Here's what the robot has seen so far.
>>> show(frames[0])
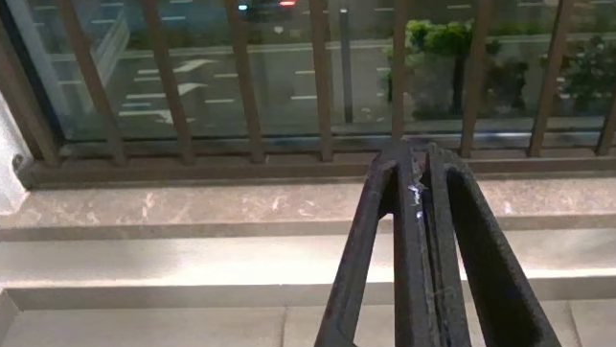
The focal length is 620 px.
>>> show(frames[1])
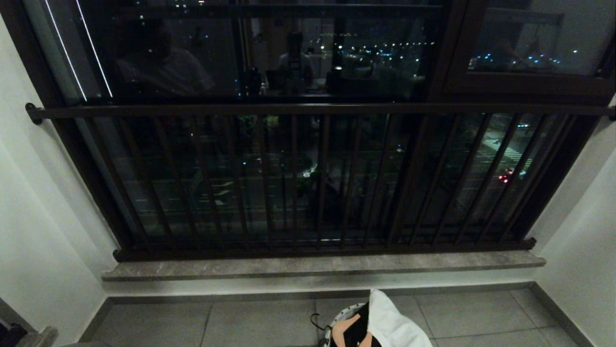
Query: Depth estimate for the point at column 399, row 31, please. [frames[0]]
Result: 0.973 m.
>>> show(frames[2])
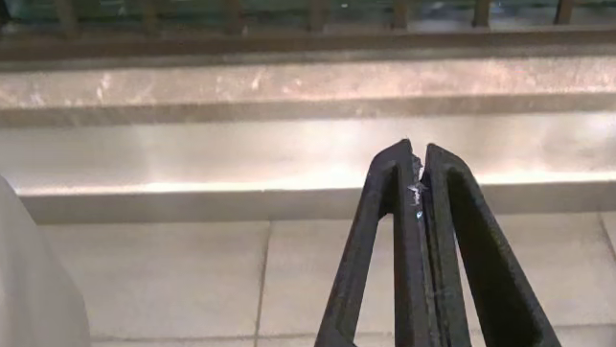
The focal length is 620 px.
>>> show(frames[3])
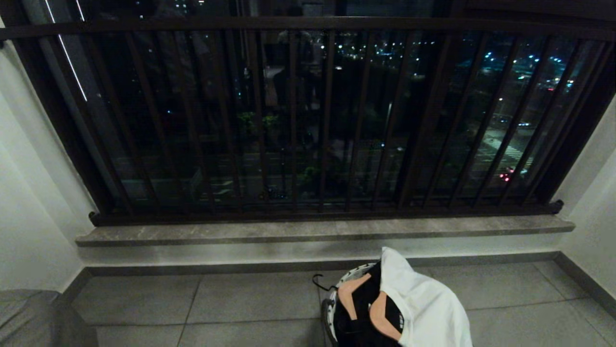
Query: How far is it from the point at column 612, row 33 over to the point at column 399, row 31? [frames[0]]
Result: 0.345 m.
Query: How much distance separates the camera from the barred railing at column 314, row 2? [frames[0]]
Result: 0.947 m.
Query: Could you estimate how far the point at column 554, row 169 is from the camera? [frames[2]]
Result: 1.038 m.
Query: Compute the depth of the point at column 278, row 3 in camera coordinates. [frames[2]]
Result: 0.982 m.
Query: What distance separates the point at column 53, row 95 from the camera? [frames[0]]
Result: 1.190 m.
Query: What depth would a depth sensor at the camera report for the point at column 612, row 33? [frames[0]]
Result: 0.974 m.
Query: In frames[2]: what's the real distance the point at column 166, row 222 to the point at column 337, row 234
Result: 0.306 m.
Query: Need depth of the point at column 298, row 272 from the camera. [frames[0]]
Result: 1.254 m.
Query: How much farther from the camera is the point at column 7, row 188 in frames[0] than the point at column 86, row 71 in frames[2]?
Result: 0.157 m.
